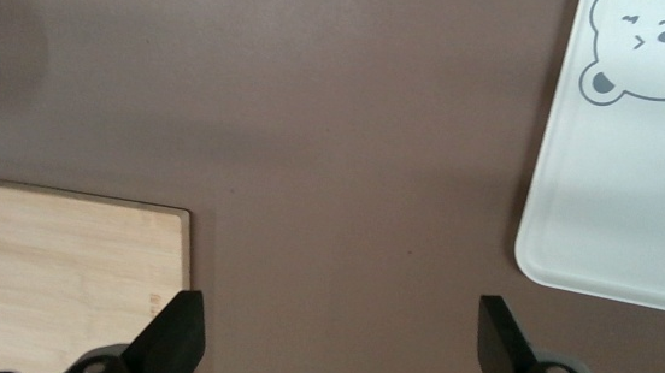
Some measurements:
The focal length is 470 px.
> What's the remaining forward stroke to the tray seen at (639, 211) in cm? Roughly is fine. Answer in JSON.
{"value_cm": 21}
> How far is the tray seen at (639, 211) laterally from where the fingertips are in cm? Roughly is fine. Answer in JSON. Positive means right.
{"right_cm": 23}
